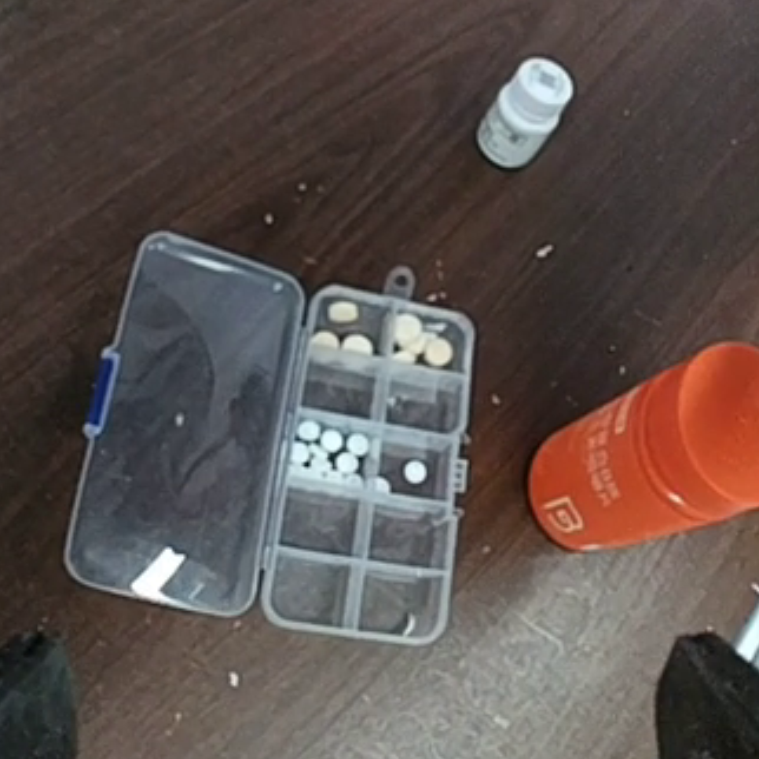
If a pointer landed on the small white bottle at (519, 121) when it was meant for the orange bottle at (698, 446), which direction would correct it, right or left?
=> right
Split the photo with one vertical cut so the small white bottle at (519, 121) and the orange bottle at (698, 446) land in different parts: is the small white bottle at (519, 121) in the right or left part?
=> left
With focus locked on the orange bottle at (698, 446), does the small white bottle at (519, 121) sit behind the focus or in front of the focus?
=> behind the focus
